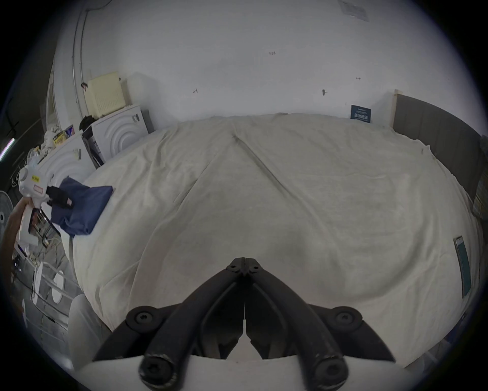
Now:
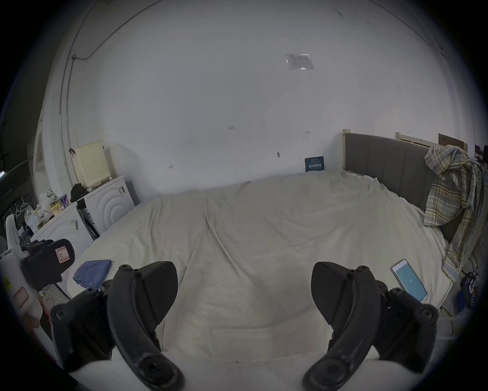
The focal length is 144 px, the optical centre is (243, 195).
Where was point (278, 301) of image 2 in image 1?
[357, 251]
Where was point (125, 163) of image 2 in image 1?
[142, 92]
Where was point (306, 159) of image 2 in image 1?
[353, 107]
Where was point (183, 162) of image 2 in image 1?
[210, 85]
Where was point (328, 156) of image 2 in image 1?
[376, 111]
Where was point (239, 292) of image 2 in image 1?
[289, 226]
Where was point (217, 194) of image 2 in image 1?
[248, 118]
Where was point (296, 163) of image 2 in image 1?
[342, 107]
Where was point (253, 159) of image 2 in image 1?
[294, 91]
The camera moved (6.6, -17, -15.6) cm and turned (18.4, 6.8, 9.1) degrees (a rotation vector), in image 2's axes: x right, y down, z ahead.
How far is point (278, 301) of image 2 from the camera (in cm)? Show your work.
Match in image 1: (357, 251)
Lens distortion: too large to triangulate
Depth by eye ≈ 29.7 cm
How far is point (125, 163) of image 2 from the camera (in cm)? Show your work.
Match in image 1: (142, 92)
Lens distortion: too large to triangulate
Depth by eye ≈ 127.0 cm
